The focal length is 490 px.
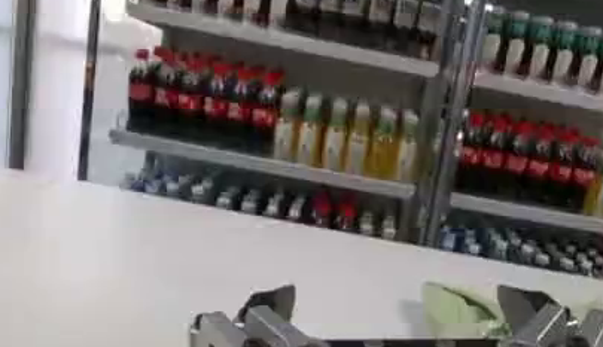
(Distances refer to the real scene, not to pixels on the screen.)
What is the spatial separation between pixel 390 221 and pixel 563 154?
0.566 meters

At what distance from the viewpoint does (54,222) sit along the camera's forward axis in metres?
0.612

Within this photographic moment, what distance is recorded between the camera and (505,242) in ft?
4.745

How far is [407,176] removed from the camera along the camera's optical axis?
1428mm

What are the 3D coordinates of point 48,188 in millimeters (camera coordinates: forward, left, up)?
(720, 339, -20)

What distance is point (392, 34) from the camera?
1.426 metres

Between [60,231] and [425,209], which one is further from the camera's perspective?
[425,209]

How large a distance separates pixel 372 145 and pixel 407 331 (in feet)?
3.281

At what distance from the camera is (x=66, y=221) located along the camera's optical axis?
622mm

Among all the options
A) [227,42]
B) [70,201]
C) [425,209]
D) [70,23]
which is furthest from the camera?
[70,23]

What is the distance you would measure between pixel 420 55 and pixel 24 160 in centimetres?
173.1

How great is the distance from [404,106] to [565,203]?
61.4cm

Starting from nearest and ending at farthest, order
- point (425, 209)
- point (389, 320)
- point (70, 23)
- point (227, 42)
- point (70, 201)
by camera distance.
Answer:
1. point (389, 320)
2. point (70, 201)
3. point (425, 209)
4. point (227, 42)
5. point (70, 23)

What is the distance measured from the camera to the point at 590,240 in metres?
1.602

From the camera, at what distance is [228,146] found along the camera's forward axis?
1470 millimetres

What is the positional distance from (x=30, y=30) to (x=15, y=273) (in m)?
1.939

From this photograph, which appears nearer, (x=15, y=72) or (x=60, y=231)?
(x=60, y=231)

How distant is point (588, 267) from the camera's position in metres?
1.402

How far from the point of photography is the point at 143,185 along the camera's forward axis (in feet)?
5.097

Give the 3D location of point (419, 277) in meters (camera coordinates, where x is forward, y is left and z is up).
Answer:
(0.614, -0.152, -0.133)

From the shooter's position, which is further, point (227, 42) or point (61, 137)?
point (61, 137)

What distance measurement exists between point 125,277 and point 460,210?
51.99 inches

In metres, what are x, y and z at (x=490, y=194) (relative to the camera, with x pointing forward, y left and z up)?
(1.422, -0.573, -0.063)
